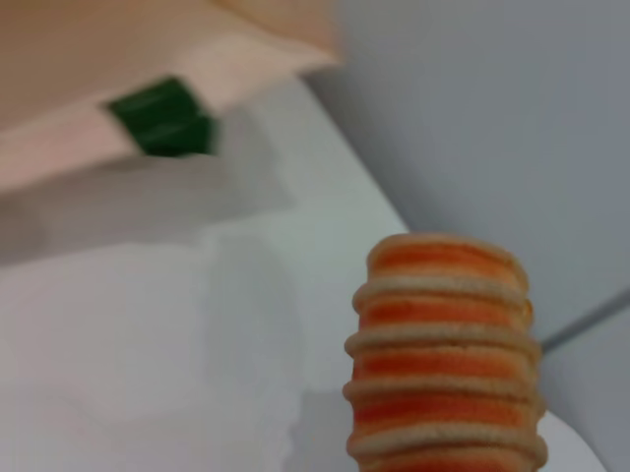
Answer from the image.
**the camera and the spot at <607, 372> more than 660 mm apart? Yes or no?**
No

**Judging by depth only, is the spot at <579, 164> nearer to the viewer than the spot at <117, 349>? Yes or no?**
No

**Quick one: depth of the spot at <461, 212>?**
413 mm

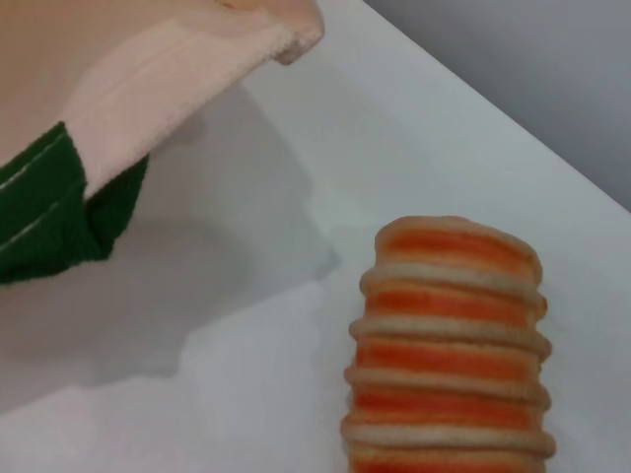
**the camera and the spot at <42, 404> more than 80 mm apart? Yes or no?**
Yes

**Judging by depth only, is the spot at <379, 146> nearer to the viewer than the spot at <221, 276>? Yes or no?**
No

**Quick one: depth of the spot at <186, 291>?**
235 mm

